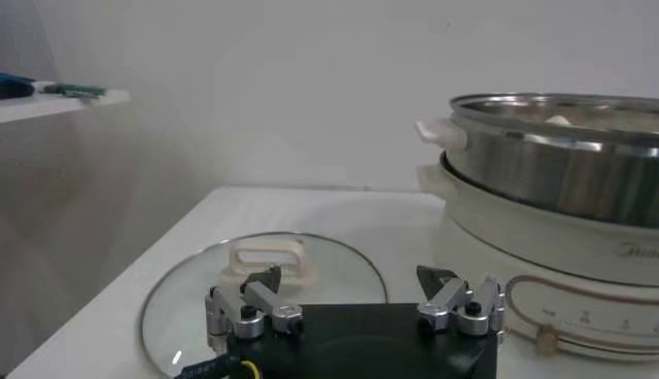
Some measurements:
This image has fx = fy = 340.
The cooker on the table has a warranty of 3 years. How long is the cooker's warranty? The cooker's warranty is 3 years.
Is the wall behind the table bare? Yes, it is.
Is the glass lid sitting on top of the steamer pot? No, the glass lid is lying on the white table.
Distance of the spot at pixel (596,66) from the lens? I need it in mm. Just the number. 601
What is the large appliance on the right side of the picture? It is a cream-coloured electric cooker with a metal steamer pot on top.
Does the spot at pixel (250,212) appear closer to the camera than the cover @ (345,272) in this picture? True or false? False
